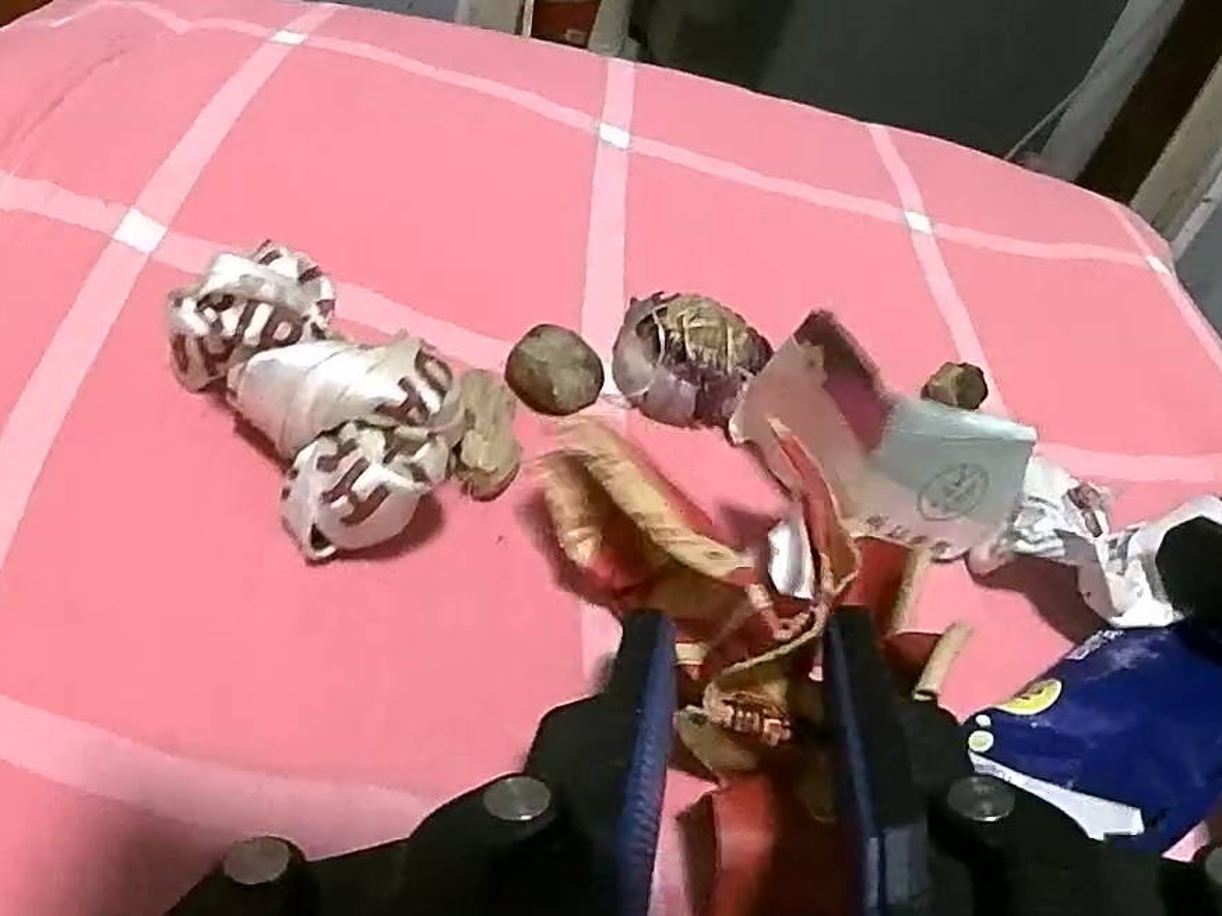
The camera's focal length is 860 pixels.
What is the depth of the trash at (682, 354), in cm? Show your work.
Actual size ≈ 3.0 cm
Edge pixels: (643, 414), (718, 303)
Size in the image = √((718 - 643)² + (414 - 303)²) = 134 px
Distance = focal length · actual size / size in the image = 860 · 3.0 / 134 = 19.3 cm
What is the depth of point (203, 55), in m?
0.187
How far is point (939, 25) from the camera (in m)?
1.008
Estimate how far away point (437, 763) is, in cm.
10.8
